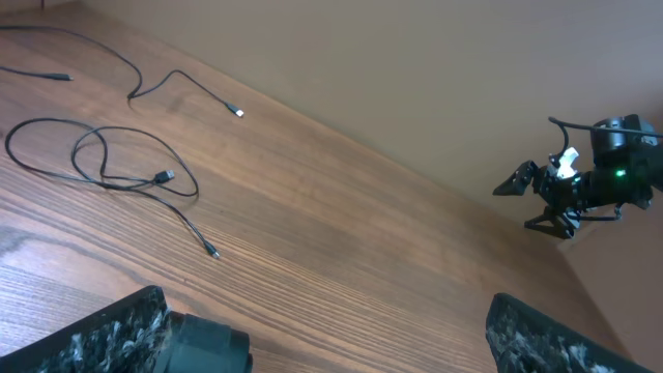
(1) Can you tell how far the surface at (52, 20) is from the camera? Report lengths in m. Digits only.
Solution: 0.687
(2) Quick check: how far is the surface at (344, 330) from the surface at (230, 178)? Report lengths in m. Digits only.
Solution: 0.324
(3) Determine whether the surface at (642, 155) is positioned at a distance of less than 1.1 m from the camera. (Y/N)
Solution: Y.
